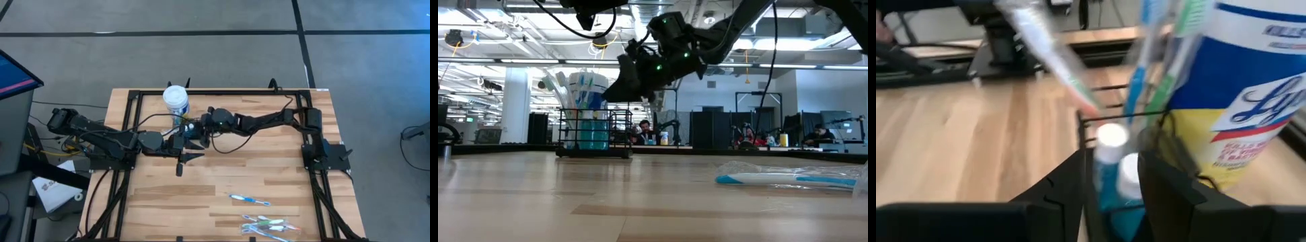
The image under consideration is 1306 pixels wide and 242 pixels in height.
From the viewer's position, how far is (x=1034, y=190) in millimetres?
65

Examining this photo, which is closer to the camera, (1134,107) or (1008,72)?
(1134,107)

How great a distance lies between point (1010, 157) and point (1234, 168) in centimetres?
24.0

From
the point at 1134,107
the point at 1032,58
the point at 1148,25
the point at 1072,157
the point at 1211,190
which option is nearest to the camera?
the point at 1211,190

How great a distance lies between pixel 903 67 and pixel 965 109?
0.138 m

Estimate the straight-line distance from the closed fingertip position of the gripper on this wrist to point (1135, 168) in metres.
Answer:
0.034

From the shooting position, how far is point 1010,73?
1.228ft

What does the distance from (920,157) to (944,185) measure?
0.063 metres

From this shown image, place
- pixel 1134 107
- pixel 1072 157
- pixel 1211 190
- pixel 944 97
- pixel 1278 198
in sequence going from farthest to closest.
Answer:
pixel 944 97, pixel 1278 198, pixel 1134 107, pixel 1072 157, pixel 1211 190

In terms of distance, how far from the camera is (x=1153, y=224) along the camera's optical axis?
8.4cm

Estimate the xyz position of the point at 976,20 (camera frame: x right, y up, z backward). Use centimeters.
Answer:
(-17.7, 15.7, -33.6)

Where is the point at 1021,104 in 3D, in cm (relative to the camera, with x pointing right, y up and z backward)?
(-10.8, 2.7, -34.3)

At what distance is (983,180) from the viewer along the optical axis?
0.805ft

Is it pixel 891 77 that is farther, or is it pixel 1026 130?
pixel 891 77

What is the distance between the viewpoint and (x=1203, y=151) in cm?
18.0

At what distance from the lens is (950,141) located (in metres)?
0.288

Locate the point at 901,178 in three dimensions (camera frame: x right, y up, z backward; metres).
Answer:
(-0.216, -0.066, -0.248)

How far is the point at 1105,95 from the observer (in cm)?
35.5

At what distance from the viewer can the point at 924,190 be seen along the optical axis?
0.780 ft

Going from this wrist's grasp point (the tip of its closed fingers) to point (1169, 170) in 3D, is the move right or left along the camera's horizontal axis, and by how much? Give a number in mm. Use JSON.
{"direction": "right", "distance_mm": 19}

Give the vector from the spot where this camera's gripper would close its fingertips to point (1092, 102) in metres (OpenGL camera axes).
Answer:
(-0.009, 0.033, -0.059)

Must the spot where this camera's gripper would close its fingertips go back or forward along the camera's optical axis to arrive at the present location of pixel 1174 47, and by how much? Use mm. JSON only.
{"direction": "forward", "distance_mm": 30}

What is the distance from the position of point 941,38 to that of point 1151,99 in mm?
2753

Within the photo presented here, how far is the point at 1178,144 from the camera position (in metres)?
0.167

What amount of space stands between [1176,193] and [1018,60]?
0.388m

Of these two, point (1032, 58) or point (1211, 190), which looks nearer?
point (1211, 190)

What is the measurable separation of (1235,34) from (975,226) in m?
0.154
